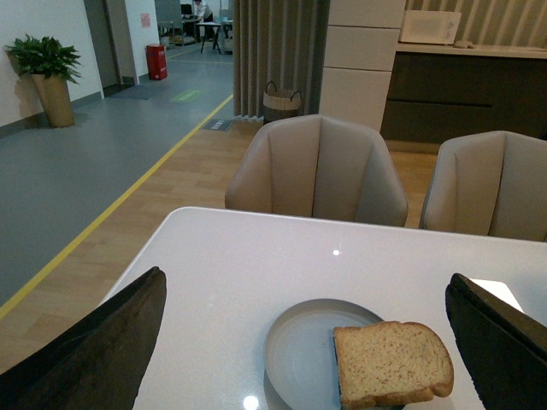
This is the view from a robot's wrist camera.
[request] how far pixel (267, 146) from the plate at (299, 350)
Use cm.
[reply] About 57.4 cm
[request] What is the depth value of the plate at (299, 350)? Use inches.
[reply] About 19.0 in
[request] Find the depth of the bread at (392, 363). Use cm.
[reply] About 42.4 cm
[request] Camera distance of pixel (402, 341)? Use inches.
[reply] About 17.6 in
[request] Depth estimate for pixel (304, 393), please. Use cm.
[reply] About 42.8 cm
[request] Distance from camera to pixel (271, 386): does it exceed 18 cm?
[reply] Yep
